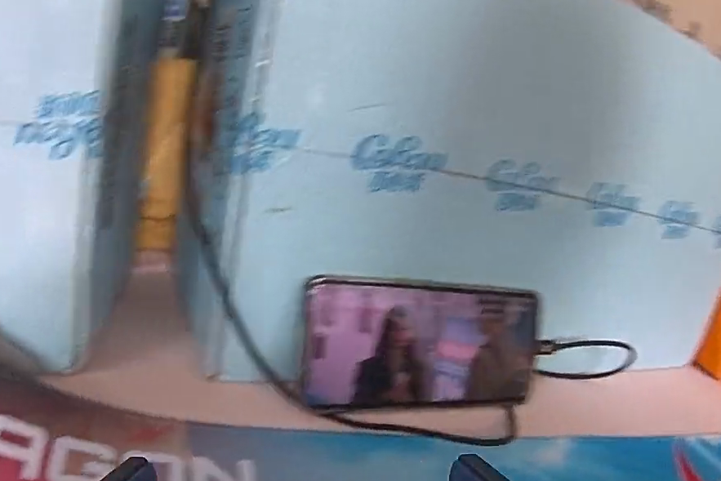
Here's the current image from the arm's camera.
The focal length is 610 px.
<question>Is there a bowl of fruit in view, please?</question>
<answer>No, there isn't.</answer>
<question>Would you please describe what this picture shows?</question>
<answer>A phone with a cable plugged in is playing a video while propped against a pale blue box with repeated blue lettering, with another similar box to the left.</answer>
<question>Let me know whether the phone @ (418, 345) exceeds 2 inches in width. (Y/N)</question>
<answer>Y.</answer>
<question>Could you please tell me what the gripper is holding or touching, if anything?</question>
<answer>Nothing that can be seen</answer>
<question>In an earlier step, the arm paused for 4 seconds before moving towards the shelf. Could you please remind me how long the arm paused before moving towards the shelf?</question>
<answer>4 seconds</answer>
